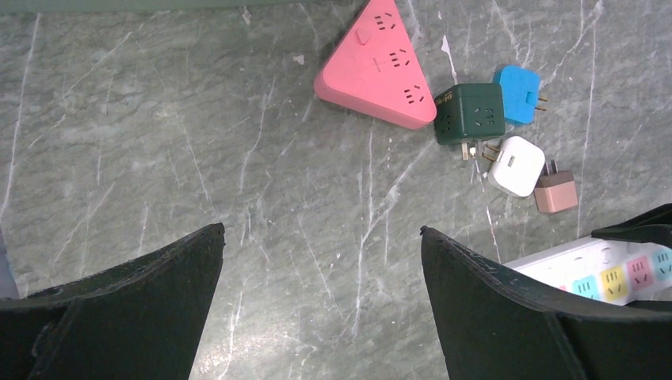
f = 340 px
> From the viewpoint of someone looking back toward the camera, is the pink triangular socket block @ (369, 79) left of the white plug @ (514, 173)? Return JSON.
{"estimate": "no"}
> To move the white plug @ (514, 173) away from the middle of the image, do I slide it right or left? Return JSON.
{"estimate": "right"}
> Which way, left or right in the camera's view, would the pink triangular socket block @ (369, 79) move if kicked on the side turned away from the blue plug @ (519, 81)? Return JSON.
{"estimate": "right"}
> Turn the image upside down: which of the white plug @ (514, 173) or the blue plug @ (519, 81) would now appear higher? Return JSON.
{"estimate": "the white plug"}
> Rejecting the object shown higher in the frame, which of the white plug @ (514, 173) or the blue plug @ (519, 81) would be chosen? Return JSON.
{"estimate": "the white plug"}
